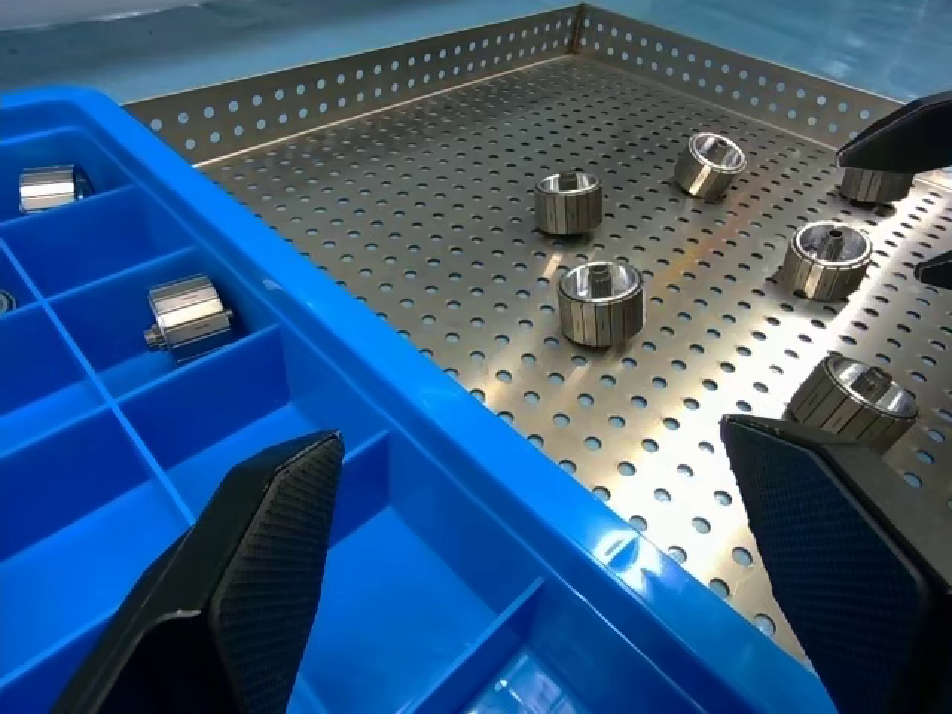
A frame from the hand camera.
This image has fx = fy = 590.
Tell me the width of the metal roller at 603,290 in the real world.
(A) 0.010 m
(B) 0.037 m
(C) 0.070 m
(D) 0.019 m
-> (B) 0.037 m
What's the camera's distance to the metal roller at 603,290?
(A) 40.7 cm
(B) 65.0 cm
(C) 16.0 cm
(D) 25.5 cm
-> (D) 25.5 cm
